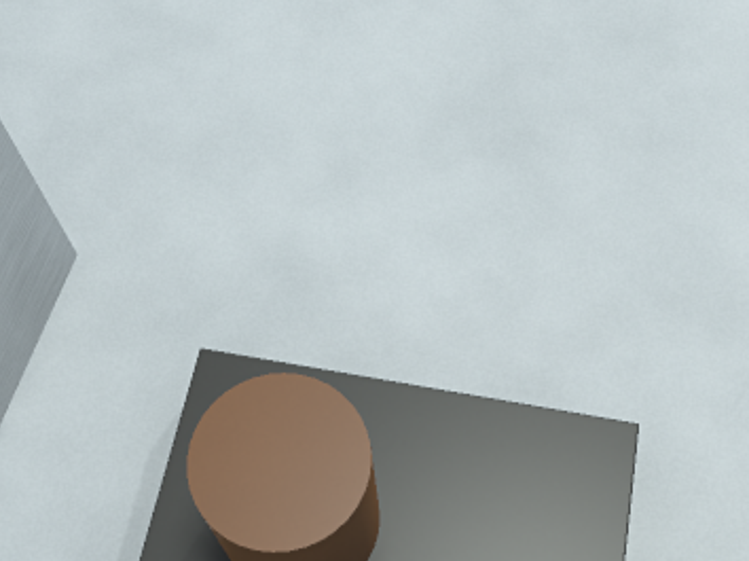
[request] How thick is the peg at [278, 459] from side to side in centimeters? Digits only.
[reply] 3.2
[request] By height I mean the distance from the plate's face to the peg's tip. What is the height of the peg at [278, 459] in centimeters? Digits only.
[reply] 3.9
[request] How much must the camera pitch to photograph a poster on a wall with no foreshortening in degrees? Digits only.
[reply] 63
